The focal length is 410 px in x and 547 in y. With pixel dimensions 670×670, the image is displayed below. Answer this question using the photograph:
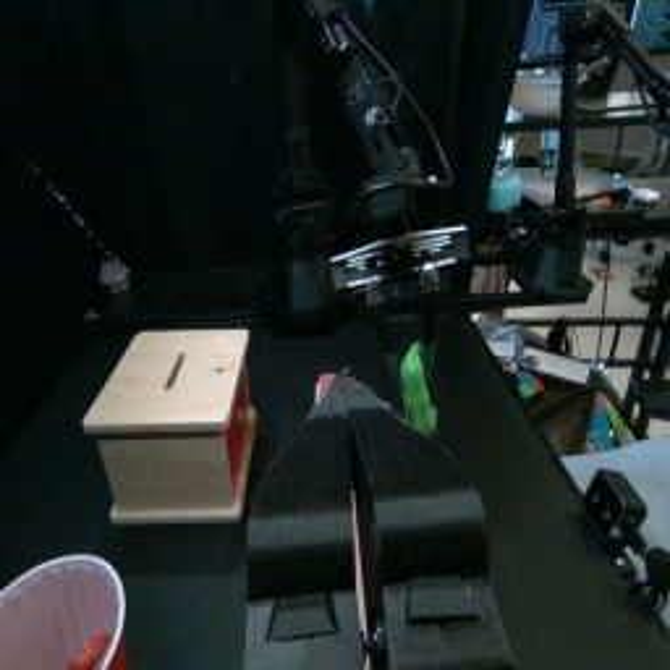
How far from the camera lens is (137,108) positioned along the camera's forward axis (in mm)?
918

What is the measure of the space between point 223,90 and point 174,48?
0.118 metres

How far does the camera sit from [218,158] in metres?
0.965

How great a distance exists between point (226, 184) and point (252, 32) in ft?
0.839

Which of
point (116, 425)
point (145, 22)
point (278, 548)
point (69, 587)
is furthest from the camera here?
point (145, 22)

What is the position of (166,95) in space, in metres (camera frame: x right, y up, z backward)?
(-0.382, 0.408, -0.913)

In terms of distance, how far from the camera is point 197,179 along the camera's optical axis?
0.977 metres

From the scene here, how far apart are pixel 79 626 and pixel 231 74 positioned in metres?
0.842

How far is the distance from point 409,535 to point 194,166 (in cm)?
101.5

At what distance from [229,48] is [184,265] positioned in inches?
15.87

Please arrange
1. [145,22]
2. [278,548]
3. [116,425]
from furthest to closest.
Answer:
1. [145,22]
2. [116,425]
3. [278,548]

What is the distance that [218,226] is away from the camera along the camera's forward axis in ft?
3.340

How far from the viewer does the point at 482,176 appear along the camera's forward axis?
1.015 meters

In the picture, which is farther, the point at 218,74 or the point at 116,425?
the point at 218,74

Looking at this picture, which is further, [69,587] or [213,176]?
[213,176]

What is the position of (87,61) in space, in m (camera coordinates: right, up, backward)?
(-0.539, 0.450, -0.880)

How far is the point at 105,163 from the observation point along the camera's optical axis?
952 millimetres

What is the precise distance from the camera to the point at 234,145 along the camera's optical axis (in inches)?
37.62

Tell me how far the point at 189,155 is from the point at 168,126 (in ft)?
0.207

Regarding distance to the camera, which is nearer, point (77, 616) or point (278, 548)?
point (278, 548)

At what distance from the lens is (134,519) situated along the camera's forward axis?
502 mm

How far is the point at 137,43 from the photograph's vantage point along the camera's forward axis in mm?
874

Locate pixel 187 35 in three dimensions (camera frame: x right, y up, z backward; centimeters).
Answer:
(-32.1, 48.9, -87.4)
